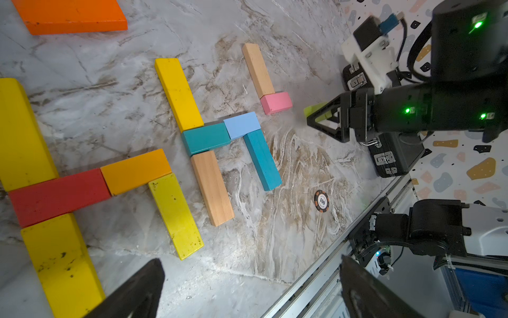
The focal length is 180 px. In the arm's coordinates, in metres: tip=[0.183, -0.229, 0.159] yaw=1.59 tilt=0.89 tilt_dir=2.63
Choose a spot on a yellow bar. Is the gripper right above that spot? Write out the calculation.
Yellow bar: at (53, 239)
Going straight down, the gripper lands at: (189, 241)
Gap right in the picture ~ -0.112 m
Gap up in the picture ~ 0.008 m
Picture right, in the arm's axes = (cos(yaw), sin(yaw)) = (cos(1.59), sin(1.59)) = (-0.019, 1.000)
Picture up, in the arm's axes = (-sin(yaw), cos(yaw)) = (-1.000, -0.019)
Move = gap right * picture right + gap up * picture up = -0.112 * (-0.019, 1.000) + 0.008 * (-1.000, -0.019) = (-0.006, -0.112) m
Target = tip + move = (0.183, -0.229) + (-0.006, -0.112) = (0.177, -0.341) m
Distance to move = sqrt((-0.006)**2 + (-0.112)**2) = 0.112 m
Lined up (within 0.02 m)? 0.112 >= 0.02, so no
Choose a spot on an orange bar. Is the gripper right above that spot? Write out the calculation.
Orange bar: at (50, 17)
Going straight down, the gripper lands at: (189, 241)
Gap right in the picture ~ -0.153 m
Gap up in the picture ~ 0.206 m
Picture right, in the arm's axes = (cos(yaw), sin(yaw)) = (cos(1.59), sin(1.59)) = (-0.019, 1.000)
Picture up, in the arm's axes = (-sin(yaw), cos(yaw)) = (-1.000, -0.019)
Move = gap right * picture right + gap up * picture up = -0.153 * (-0.019, 1.000) + 0.206 * (-1.000, -0.019) = (-0.203, -0.157) m
Target = tip + move = (0.183, -0.229) + (-0.203, -0.157) = (-0.020, -0.386) m
Distance to move = sqrt((-0.203)**2 + (-0.157)**2) = 0.257 m
Lined up (within 0.02 m)? 0.257 >= 0.02, so no
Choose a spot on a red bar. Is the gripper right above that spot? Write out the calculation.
Red bar: at (41, 201)
Going straight down, the gripper lands at: (189, 241)
Gap right in the picture ~ -0.124 m
Gap up in the picture ~ 0.036 m
Picture right, in the arm's axes = (cos(yaw), sin(yaw)) = (cos(1.59), sin(1.59)) = (-0.019, 1.000)
Picture up, in the arm's axes = (-sin(yaw), cos(yaw)) = (-1.000, -0.019)
Move = gap right * picture right + gap up * picture up = -0.124 * (-0.019, 1.000) + 0.036 * (-1.000, -0.019) = (-0.034, -0.125) m
Target = tip + move = (0.183, -0.229) + (-0.034, -0.125) = (0.149, -0.354) m
Distance to move = sqrt((-0.034)**2 + (-0.125)**2) = 0.130 m
Lined up (within 0.02 m)? 0.130 >= 0.02, so no
